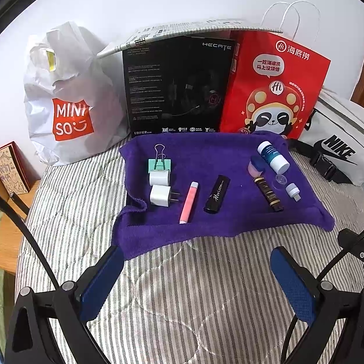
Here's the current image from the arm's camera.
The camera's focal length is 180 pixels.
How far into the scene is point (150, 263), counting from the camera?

22.8 centimeters

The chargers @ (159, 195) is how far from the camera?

26.8 centimeters

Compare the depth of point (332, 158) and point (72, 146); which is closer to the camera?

Point (72, 146)

